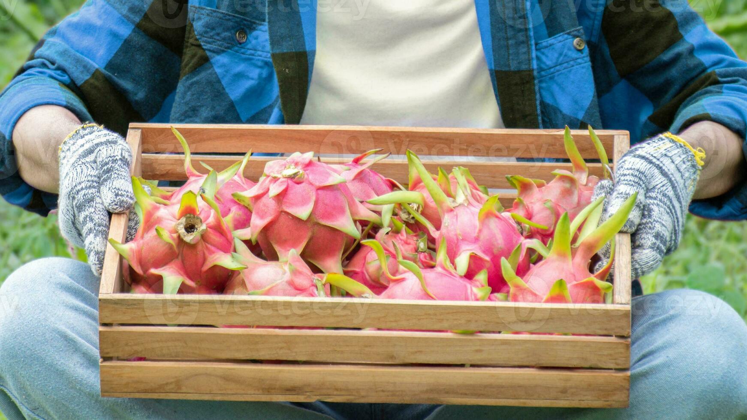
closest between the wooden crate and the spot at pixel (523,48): the wooden crate
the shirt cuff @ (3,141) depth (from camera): 1.7 m
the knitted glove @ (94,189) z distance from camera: 1.5 m
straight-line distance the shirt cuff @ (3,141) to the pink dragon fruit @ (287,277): 0.5 m
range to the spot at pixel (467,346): 1.3 m
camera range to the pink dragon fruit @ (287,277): 1.4 m
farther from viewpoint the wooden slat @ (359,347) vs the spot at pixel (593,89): the spot at pixel (593,89)
